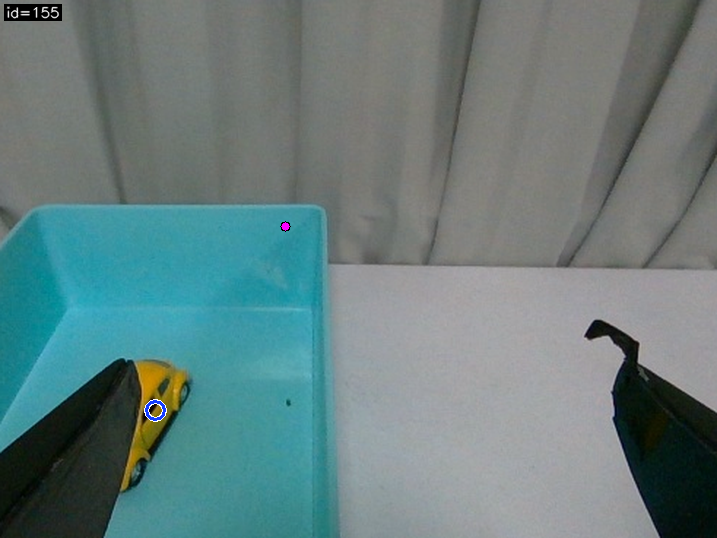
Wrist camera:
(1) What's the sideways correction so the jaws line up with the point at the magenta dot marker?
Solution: Left by 29 millimeters.
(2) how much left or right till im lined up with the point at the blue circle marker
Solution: Left by 106 millimeters.
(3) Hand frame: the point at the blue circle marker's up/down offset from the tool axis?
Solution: Down by 203 millimeters.
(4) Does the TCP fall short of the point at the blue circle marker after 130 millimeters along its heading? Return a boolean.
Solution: True
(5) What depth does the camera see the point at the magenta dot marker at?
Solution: 451 millimeters.
